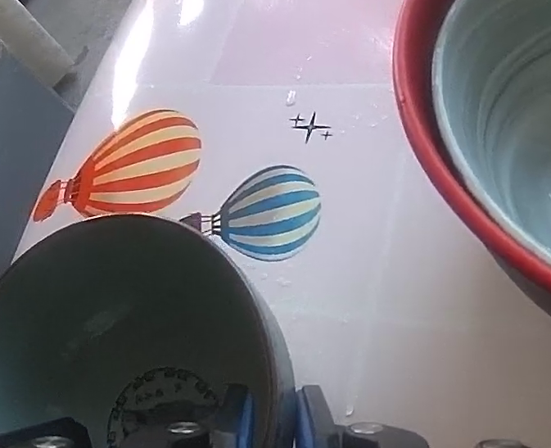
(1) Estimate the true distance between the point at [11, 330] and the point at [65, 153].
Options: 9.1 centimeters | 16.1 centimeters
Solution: 16.1 centimeters
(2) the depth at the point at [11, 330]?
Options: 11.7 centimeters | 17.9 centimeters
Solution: 17.9 centimeters
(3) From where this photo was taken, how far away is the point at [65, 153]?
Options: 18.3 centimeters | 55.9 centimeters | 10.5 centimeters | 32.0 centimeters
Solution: 32.0 centimeters
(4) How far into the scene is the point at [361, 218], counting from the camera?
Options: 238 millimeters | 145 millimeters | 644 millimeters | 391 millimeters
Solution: 238 millimeters
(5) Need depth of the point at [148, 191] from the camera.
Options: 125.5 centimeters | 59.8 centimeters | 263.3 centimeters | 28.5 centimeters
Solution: 28.5 centimeters
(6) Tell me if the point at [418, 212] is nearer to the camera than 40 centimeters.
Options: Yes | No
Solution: Yes
